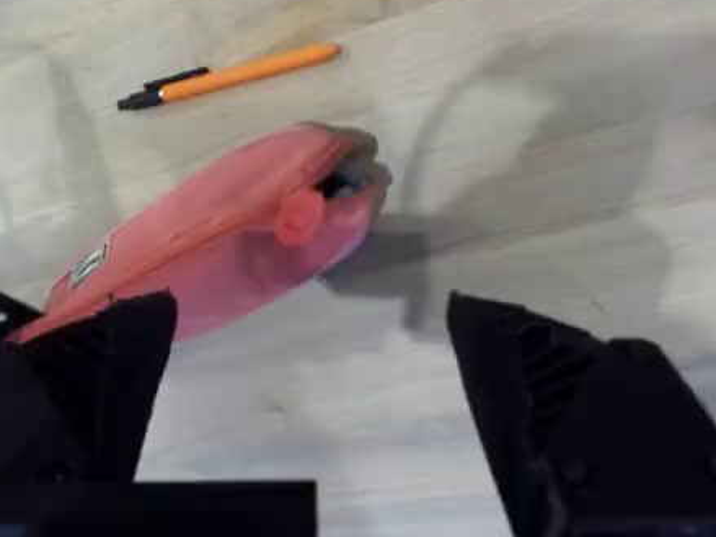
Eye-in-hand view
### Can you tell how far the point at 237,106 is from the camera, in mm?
359 mm

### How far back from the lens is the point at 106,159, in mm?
383 mm

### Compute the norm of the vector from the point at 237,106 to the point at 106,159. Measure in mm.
100 mm

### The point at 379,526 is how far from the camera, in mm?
389 mm

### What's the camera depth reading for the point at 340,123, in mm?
347 mm

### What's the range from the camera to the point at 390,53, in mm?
335 mm

